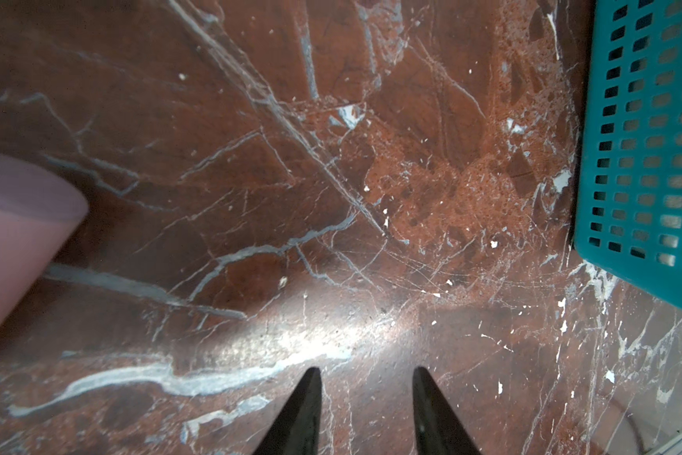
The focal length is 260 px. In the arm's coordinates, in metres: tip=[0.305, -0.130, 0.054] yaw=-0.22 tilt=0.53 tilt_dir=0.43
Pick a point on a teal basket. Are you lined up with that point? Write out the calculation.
Teal basket: at (658, 228)
Spot straight below the gripper: (326, 325)
Gap right in the image ≈ 0.195 m
Gap up in the image ≈ 0.043 m
Image right, in the arm's axes = (cos(yaw), sin(yaw)) = (cos(-0.22), sin(-0.22)) = (0.976, -0.218)
Image up, in the arm's axes = (-sin(yaw), cos(yaw)) = (0.218, 0.976)
Move = gap right × image right + gap up × image up = 0.195 × (0.976, -0.218) + 0.043 × (0.218, 0.976) = (0.200, -0.001) m
New position = tip + move = (0.305, -0.130) + (0.200, -0.001) = (0.505, -0.131) m
Distance to move = √(0.200² + (-0.001)²) = 0.200 m
Lined up (within 0.02 m)? 0.200 ≥ 0.02, so no
